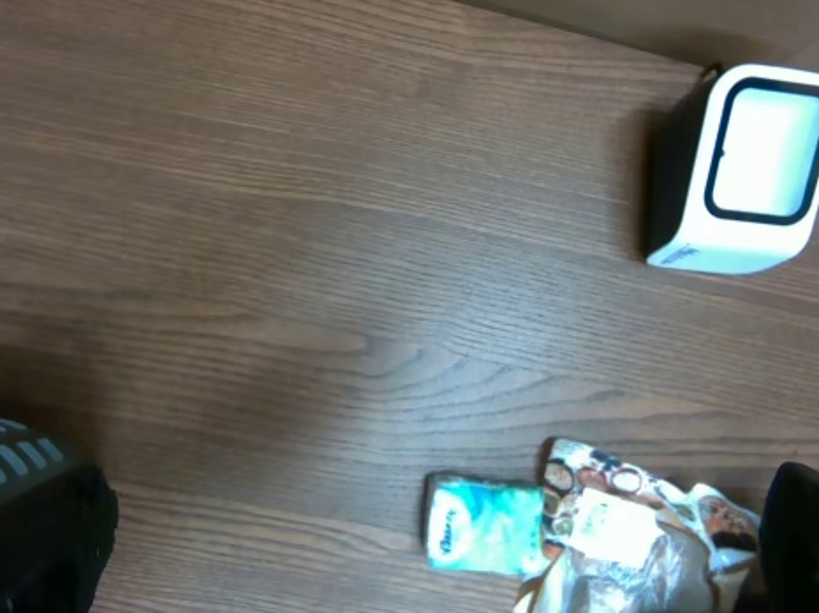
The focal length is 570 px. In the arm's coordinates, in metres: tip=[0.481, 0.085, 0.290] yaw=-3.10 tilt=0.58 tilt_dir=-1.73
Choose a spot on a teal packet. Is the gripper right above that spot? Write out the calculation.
Teal packet: pixel (483, 515)
Where the gripper would land: (347, 394)
Error right in the image ~ 0.087 m
Error up in the image ~ -0.075 m
Image right, in the arm's axes = (cos(yaw), sin(yaw)) = (cos(-3.10), sin(-3.10)) = (-0.999, -0.042)
Image up, in the arm's axes = (-sin(yaw), cos(yaw)) = (0.042, -0.999)
Move = error right * image right + error up * image up = 0.087 * (-0.999, -0.042) + (-0.075) * (0.042, -0.999) = (-0.090, 0.071) m
New position = tip + move = (0.481, 0.085) + (-0.090, 0.071) = (0.391, 0.156) m
Distance to move = sqrt((-0.090)**2 + 0.071**2) = 0.115 m
Lined up (within 0.02 m)? 0.115 >= 0.02, so no
